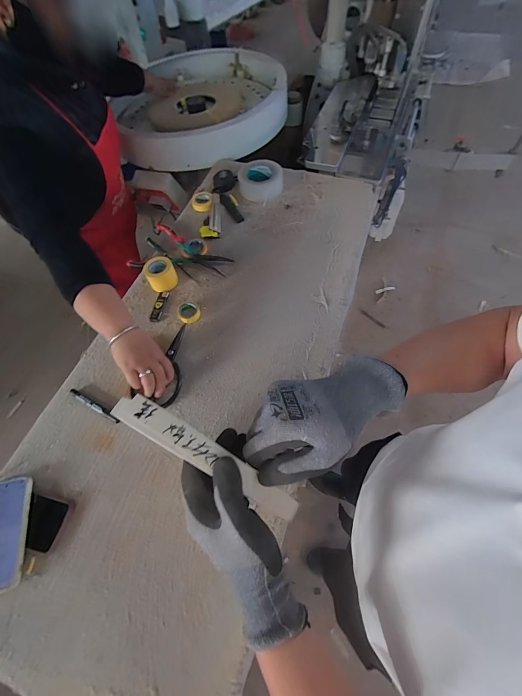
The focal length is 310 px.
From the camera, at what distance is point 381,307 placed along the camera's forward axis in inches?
73.86

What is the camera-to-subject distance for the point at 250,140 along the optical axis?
1008 millimetres

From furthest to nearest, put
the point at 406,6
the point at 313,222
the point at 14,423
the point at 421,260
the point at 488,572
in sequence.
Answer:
the point at 421,260 > the point at 14,423 > the point at 406,6 > the point at 313,222 > the point at 488,572

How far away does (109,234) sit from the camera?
101.8 cm

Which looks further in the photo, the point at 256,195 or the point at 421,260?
the point at 421,260

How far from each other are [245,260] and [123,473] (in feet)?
1.74

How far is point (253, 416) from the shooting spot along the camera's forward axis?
1.905 feet

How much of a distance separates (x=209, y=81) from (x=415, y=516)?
5.237 feet

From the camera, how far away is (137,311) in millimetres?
729

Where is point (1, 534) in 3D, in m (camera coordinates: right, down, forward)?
(-0.411, 0.295, 0.489)

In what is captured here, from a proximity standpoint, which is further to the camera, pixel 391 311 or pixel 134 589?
pixel 391 311

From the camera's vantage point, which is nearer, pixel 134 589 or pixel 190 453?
pixel 190 453

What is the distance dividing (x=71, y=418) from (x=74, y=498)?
149mm

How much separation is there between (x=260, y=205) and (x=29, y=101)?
1.728ft

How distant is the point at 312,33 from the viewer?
4.456ft

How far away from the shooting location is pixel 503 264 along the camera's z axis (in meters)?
2.00

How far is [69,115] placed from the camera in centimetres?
66.5

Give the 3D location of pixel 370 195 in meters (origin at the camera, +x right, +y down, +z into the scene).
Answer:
(0.309, -0.430, 0.873)

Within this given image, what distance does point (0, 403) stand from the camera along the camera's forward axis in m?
1.54

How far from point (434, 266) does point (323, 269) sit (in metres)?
1.75

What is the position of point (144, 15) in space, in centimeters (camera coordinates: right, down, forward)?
(-65.3, -185.6, 172.9)

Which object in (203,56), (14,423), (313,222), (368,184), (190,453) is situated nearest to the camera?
(190,453)

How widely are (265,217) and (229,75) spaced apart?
2.860ft
